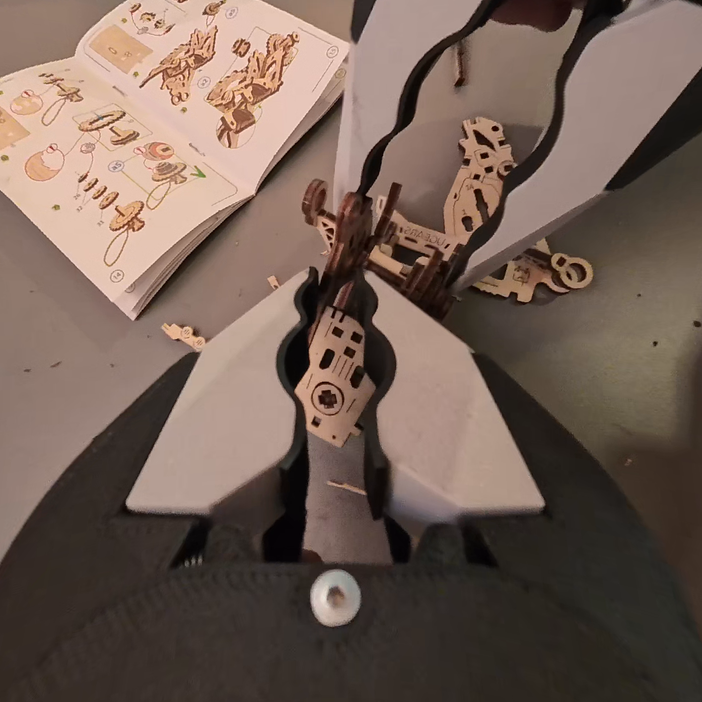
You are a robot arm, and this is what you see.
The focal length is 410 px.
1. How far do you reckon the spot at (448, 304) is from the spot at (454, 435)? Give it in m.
about 0.084 m
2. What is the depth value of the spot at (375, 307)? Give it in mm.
about 112 mm
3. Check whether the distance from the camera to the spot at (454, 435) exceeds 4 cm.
yes
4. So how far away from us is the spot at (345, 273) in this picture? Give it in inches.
about 5.8 in
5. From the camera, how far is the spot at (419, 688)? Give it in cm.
about 4.6 cm
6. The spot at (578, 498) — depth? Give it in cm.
about 6.8 cm
